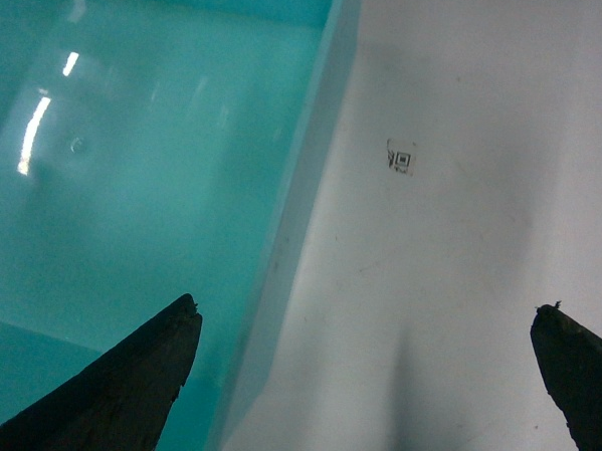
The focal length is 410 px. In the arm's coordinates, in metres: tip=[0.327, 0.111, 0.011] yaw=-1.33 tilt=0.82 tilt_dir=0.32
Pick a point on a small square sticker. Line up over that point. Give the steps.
Small square sticker: pixel (401, 159)
Where the gripper would land: (366, 322)
Gap right in the image ~ 0.020 m
Gap up in the image ~ 0.088 m
Image right, in the arm's axes = (cos(yaw), sin(yaw)) = (cos(-1.33), sin(-1.33)) = (0.238, -0.971)
Image up, in the arm's axes = (-sin(yaw), cos(yaw)) = (0.971, 0.238)
Move = gap right * image right + gap up * image up = 0.020 * (0.238, -0.971) + 0.088 * (0.971, 0.238) = (0.090, 0.002) m
Target = tip + move = (0.327, 0.111) + (0.090, 0.002) = (0.417, 0.113) m
Length of the move = sqrt(0.090**2 + 0.002**2) = 0.090 m
Lined up already (within 0.02 m)? 0.090 >= 0.02, so no
